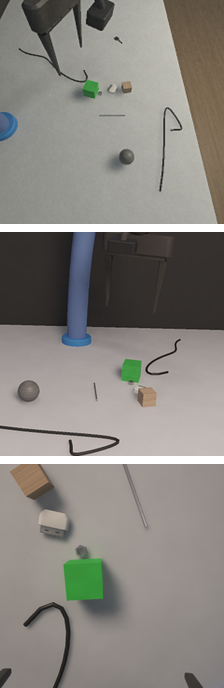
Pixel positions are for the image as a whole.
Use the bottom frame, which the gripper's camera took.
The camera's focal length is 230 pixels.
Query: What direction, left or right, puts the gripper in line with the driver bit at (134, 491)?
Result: Right
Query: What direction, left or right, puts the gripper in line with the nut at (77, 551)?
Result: Left
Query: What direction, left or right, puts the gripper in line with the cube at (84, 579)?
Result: Left
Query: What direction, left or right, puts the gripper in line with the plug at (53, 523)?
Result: Left
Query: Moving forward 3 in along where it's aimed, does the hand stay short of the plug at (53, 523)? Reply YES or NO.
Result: YES
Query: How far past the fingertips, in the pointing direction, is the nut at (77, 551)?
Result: 152 mm
